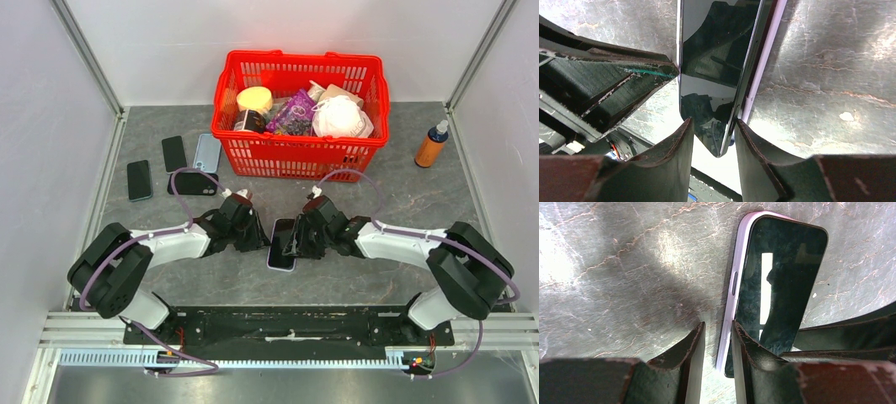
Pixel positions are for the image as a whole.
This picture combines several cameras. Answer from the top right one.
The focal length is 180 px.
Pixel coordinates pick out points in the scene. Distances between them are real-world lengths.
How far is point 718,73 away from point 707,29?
0.111 ft

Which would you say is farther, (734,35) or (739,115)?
(739,115)

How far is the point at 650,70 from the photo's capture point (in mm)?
148

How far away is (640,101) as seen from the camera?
5.98 inches

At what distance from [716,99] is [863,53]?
0.335 ft

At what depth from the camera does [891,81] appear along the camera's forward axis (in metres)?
0.095

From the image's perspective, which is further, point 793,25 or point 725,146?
point 725,146

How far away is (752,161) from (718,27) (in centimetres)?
9.5

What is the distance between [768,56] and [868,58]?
0.055 metres

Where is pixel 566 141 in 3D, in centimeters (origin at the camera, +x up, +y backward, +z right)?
(-2.8, -12.5, -10.4)

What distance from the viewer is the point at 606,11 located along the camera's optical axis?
0.686 ft

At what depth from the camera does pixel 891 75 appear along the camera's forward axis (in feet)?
0.309

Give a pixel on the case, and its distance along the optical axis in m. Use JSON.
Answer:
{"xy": [764, 55], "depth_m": 0.127}

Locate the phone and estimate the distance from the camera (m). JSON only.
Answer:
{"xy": [716, 50], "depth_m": 0.137}

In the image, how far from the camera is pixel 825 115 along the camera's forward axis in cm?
12.3

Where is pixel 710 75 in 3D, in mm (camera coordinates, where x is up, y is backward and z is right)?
(21, -150, -5)

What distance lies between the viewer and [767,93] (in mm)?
140

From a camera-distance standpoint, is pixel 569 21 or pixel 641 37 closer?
pixel 641 37

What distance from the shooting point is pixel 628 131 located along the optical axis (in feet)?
1.136
